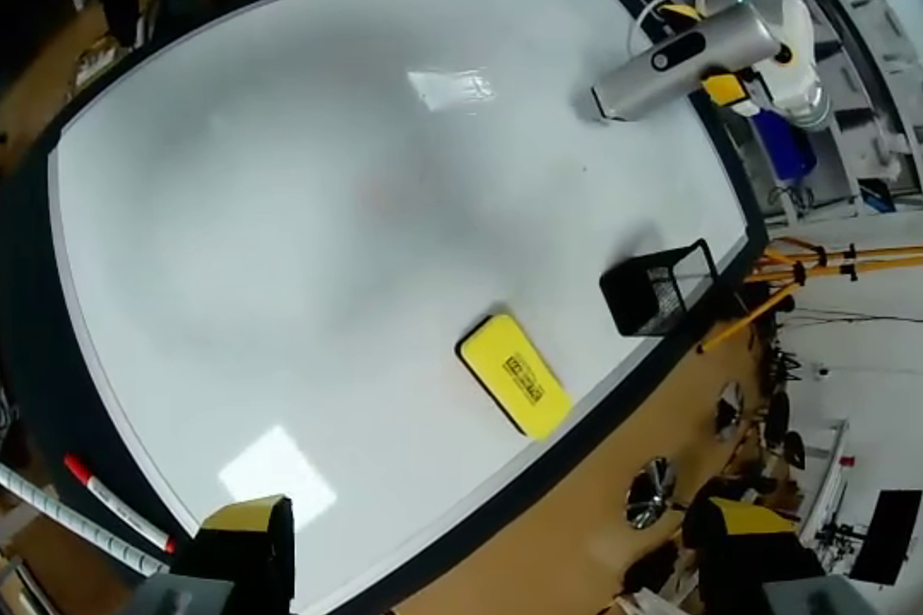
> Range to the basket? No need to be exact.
31 centimetres.
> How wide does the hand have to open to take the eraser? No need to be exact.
My estimate is 5 centimetres.
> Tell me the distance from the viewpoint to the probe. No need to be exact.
Looks like 20 centimetres.
